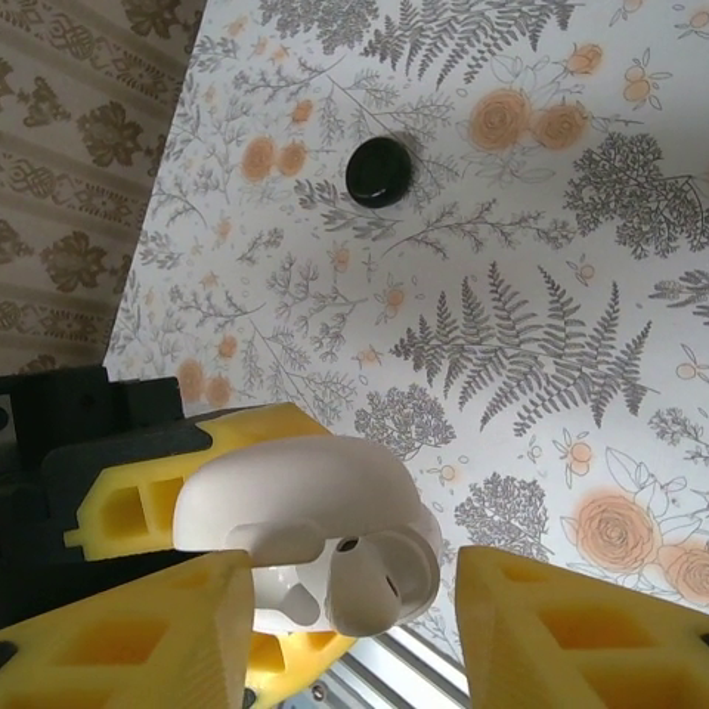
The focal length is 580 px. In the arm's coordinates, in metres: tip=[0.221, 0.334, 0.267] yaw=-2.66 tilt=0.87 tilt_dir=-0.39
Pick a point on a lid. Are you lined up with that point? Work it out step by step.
Lid: at (299, 495)
Spot straight below the gripper: (654, 492)
Error right in the image ≈ -0.022 m
Error up in the image ≈ 0.012 m
Image right, in the arm's axes = (cos(yaw), sin(yaw)) = (cos(-2.66), sin(-2.66)) = (-0.886, -0.463)
Image up, in the arm's axes = (-sin(yaw), cos(yaw)) = (0.463, -0.886)
Move = error right × image right + error up × image up = -0.022 × (-0.886, -0.463) + 0.012 × (0.463, -0.886) = (0.025, 0.000) m
New position = tip + move = (0.221, 0.334) + (0.025, 0.000) = (0.246, 0.334) m
Length of the move = √(0.025² + 0.000²) = 0.025 m
Lined up (within 0.02 m)? 0.025 ≥ 0.02, so no
